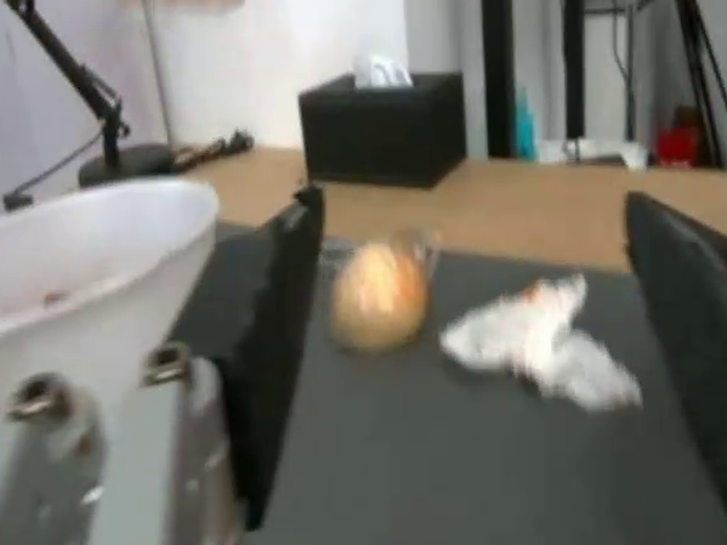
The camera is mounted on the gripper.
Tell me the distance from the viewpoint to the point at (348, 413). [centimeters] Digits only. 42.4
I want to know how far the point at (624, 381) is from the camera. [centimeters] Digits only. 38.5
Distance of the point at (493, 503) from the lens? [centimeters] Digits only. 33.7
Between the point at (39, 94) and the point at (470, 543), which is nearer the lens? point at (470, 543)
